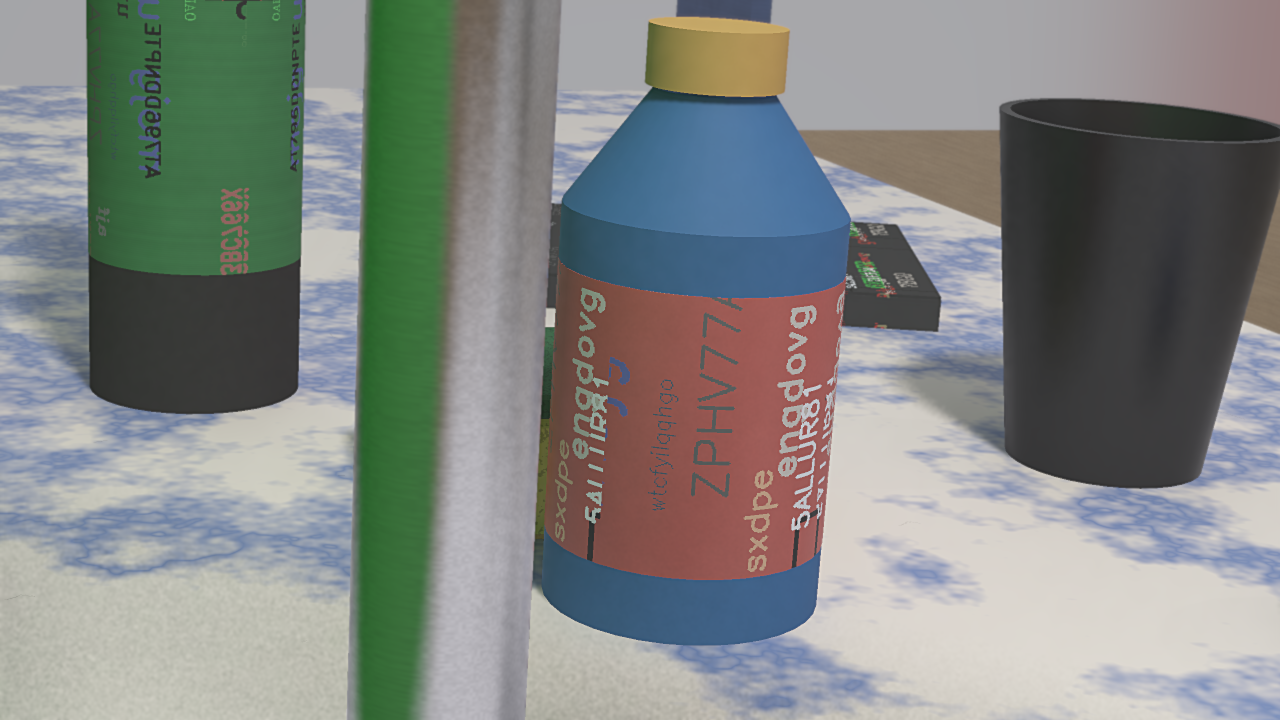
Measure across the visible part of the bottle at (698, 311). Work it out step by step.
Real size ≈ 13.3 cm
Edge pixels: (675, 644), (719, 18)
Apparent size = √((719 − 675)² + (644 − 18)²) = 628 px
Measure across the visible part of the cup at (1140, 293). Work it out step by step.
Real size ≈ 6.6 cm
Edge pixels: (1002, 293), (1250, 293)
Apparent size = 1250 − 1002 = 248 px
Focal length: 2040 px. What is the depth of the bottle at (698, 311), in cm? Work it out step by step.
Depth = focal length × real size ÷ apparent size = 2040 × 13.3 ÷ 628 = 43.2 cm
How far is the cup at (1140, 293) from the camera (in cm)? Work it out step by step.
Depth = focal length × real size ÷ apparent size = 2040 × 6.6 ÷ 248 = 54.3 cm
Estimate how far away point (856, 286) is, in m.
0.726
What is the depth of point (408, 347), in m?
0.188
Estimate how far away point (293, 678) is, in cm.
40.6
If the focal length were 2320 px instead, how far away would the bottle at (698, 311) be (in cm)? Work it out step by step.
Depth = focal length × real size ÷ apparent size = 2320 × 13.3 ÷ 628 = 49.1 cm
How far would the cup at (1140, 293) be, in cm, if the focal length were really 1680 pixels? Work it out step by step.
Depth = focal length × real size ÷ apparent size = 1680 × 6.6 ÷ 248 = 44.7 cm
